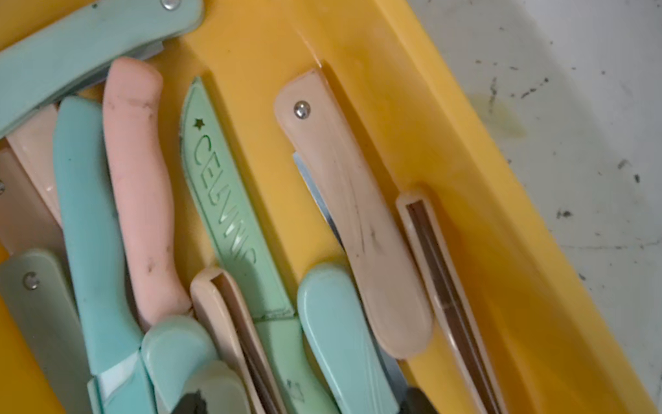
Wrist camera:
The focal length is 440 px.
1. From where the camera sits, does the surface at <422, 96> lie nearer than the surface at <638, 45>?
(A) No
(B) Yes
(B)
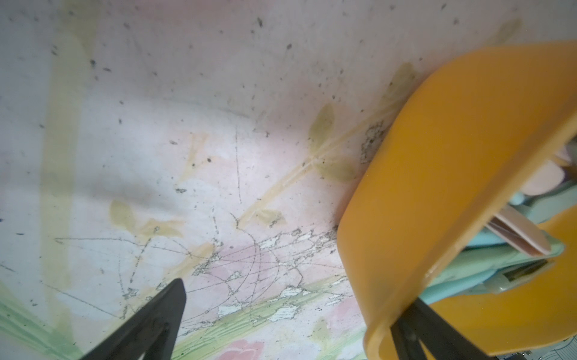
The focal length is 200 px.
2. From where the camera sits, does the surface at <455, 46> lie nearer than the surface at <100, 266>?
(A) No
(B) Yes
(B)
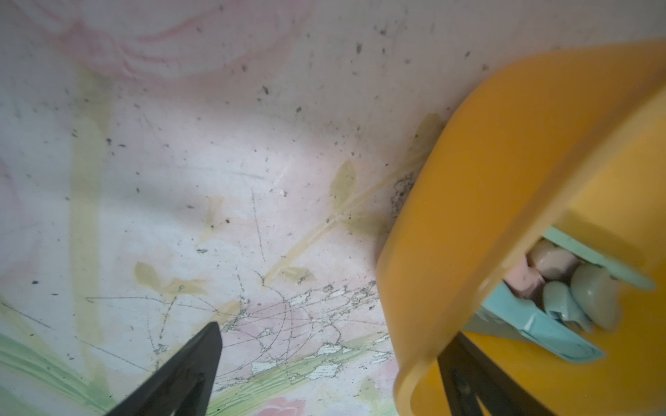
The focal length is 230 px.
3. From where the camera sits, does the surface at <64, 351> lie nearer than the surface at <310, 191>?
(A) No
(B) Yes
(A)
